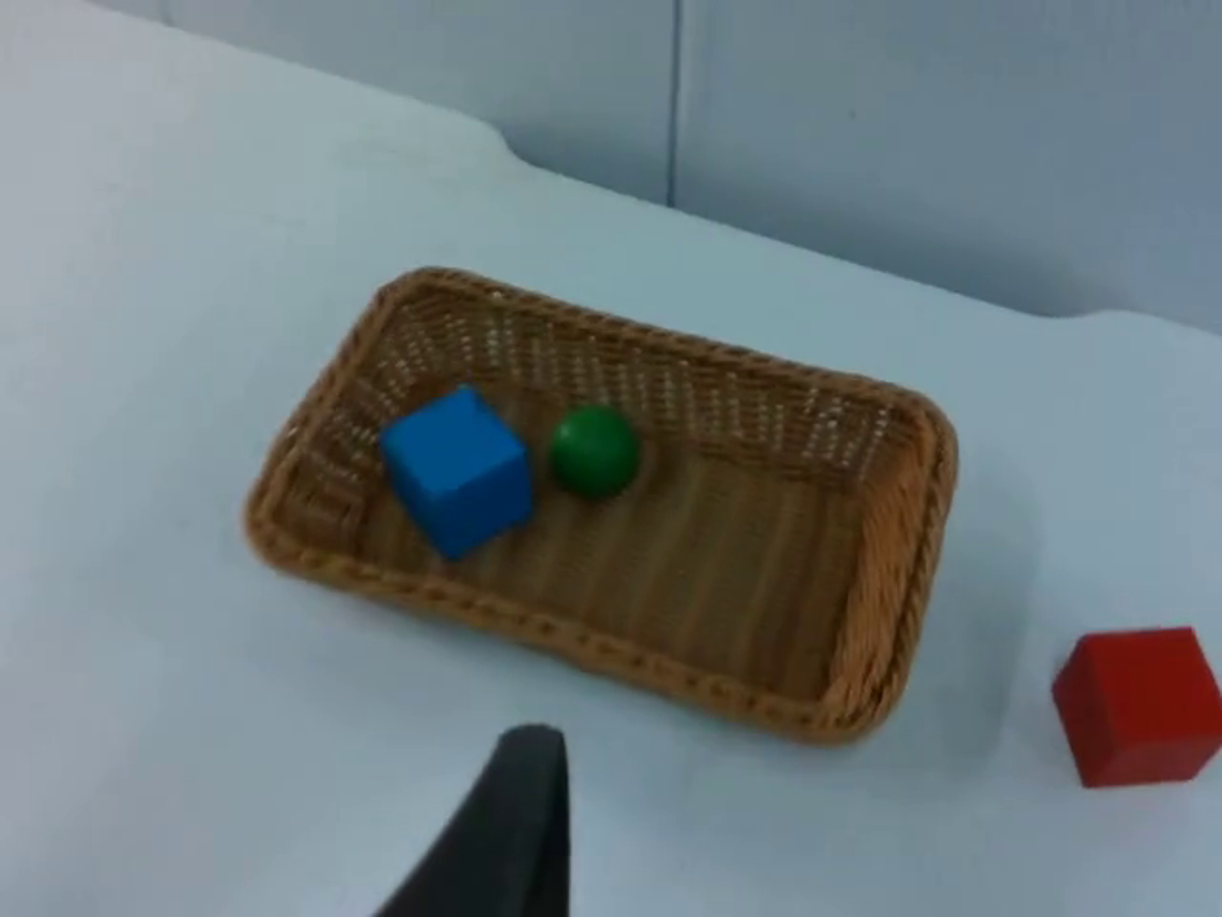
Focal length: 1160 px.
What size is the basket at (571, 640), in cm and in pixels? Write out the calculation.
Actual span ≈ 29.1 cm
Opposite edges: (311, 388), (930, 590)
Apparent span = √((930 − 311)² + (590 − 388)²) = 651 px
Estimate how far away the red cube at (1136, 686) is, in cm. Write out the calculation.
Actual span ≈ 6.3 cm
Opposite edges: (1132, 632), (1144, 784)
Apparent span = √((1144 − 1132)² + (784 − 632)²) = 152 px
Depth = focal length × actual span ÷ apparent span = 1160 × 6.3 ÷ 152 = 48.1 cm
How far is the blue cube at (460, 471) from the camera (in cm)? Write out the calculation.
Actual span ≈ 7.1 cm
Opposite edges: (424, 406), (497, 536)
Apparent span = √((497 − 424)² + (536 − 406)²) = 149 px
Depth = focal length × actual span ÷ apparent span = 1160 × 7.1 ÷ 149 = 55.3 cm
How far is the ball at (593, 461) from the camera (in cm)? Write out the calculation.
Actual span ≈ 4.5 cm
Opposite edges: (593, 405), (593, 499)
Apparent span = 499 − 405 = 94 px
Depth = focal length × actual span ÷ apparent span = 1160 × 4.5 ÷ 94 = 55.5 cm
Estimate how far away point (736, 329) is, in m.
0.66
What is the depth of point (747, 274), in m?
0.69
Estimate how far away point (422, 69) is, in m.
0.77
